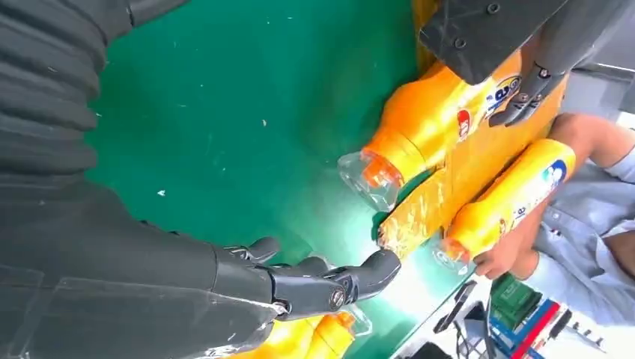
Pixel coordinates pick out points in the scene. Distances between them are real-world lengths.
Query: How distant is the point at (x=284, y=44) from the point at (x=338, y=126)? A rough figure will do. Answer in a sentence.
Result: They're about 4 in apart.
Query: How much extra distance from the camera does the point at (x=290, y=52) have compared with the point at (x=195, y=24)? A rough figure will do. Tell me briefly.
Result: Approximately 2 in.
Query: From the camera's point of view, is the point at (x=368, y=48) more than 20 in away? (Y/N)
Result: N
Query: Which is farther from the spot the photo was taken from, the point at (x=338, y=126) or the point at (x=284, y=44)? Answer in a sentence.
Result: The point at (x=338, y=126) is further away.
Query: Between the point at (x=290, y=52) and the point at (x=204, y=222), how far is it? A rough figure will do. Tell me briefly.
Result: ~6 in
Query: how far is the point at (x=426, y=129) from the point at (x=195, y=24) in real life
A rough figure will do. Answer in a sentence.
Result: That's roughly 8 in.
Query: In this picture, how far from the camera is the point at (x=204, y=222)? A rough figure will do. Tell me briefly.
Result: Looks like 10 in.
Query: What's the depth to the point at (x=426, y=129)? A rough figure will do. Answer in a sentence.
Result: I'd estimate 11 in.
